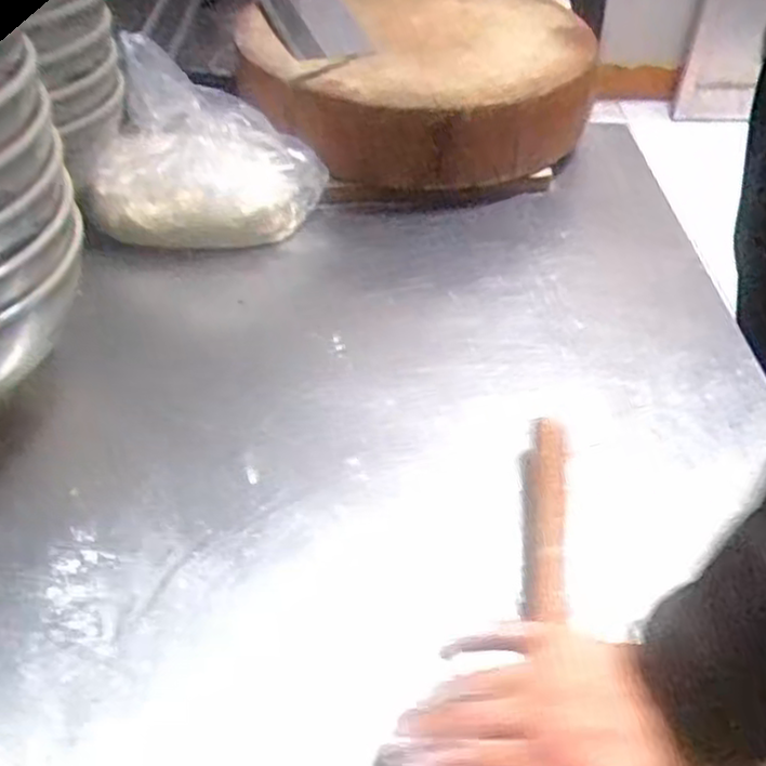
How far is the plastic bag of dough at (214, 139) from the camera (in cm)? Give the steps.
Edges: (91, 175), (328, 173)
True size ≈ 24.1 cm
Apparent size = sqrt((328 - 91)^2 + (175 - 173)^2) = 237 px
Focal length ≈ 800 px
Depth = focal length * true size / apparent size = 800 * 24.1 / 237 = 81.4 cm
